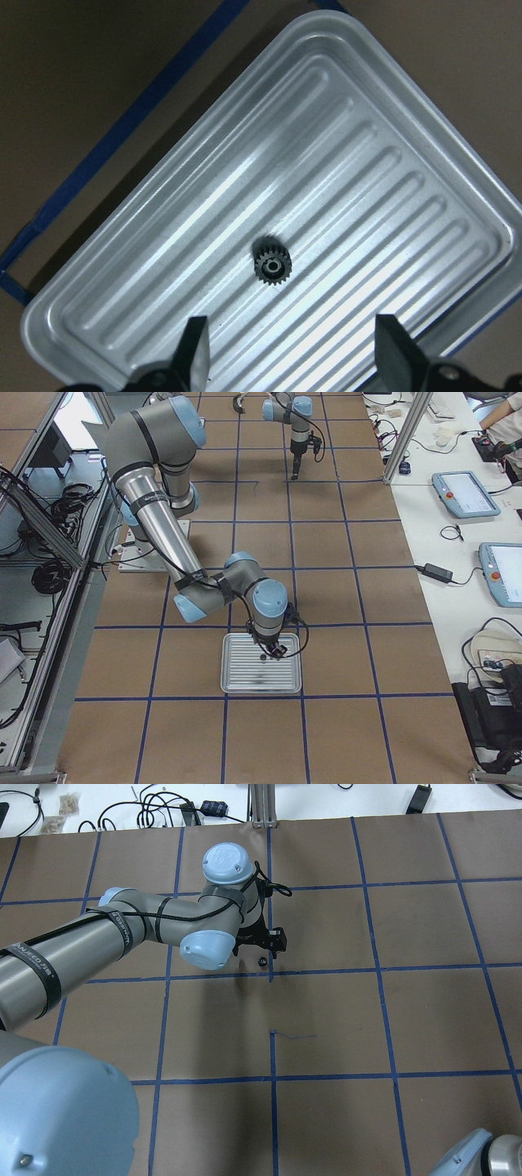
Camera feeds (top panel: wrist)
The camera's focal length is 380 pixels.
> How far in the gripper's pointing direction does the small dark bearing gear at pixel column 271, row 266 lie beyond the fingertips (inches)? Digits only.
2.5
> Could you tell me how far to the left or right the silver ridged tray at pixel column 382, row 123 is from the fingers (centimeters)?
right: 5.5
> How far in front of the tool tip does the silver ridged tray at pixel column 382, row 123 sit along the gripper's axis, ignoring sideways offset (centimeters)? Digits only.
6.3
